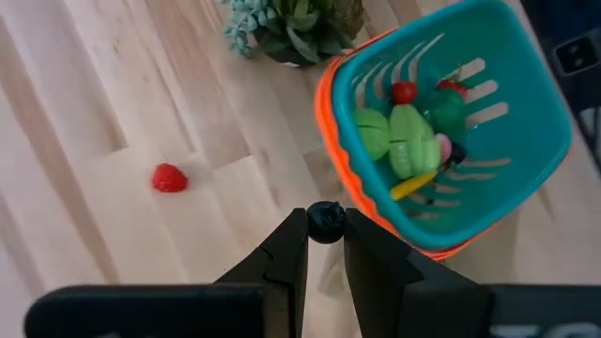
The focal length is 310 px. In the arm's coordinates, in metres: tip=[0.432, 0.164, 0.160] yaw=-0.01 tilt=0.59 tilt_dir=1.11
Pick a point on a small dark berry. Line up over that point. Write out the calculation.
Small dark berry: pixel (327, 222)
Going straight down, the gripper lands at: (330, 224)
Error right in the image ≈ -0.004 m
Error up in the image ≈ 0.000 m
Image right, in the arm's axes = (cos(yaw), sin(yaw)) = (cos(-0.01), sin(-0.01)) = (1.000, -0.010)
Image up, in the arm's axes = (-sin(yaw), cos(yaw)) = (0.010, 1.000)
Move = error right × image right + error up × image up = -0.004 × (1.000, -0.010) + 0.000 × (0.010, 1.000) = (-0.004, 0.000) m
Goal = tip + move = (0.432, 0.164) + (-0.004, 0.000) = (0.428, 0.164) m
Distance to move = √((-0.004)² + 0.000²) = 0.004 m
Already lined up (within 0.02 m)? 0.004 < 0.02, so yes
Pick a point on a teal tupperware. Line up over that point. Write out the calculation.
Teal tupperware: pixel (526, 122)
Going straight down, the gripper lands at: (330, 224)
Error right in the image ≈ 0.260 m
Error up in the image ≈ 0.103 m
Image right, in the arm's axes = (cos(yaw), sin(yaw)) = (cos(-0.01), sin(-0.01)) = (1.000, -0.010)
Image up, in the arm's axes = (-sin(yaw), cos(yaw)) = (0.010, 1.000)
Move = error right × image right + error up × image up = 0.260 × (1.000, -0.010) + 0.103 × (0.010, 1.000) = (0.261, 0.100) m
Goal = tip + move = (0.432, 0.164) + (0.261, 0.100) = (0.693, 0.264) m
Distance to move = √(0.261² + 0.100²) = 0.280 m
Already lined up (within 0.02 m)? 0.280 ≥ 0.02, so no
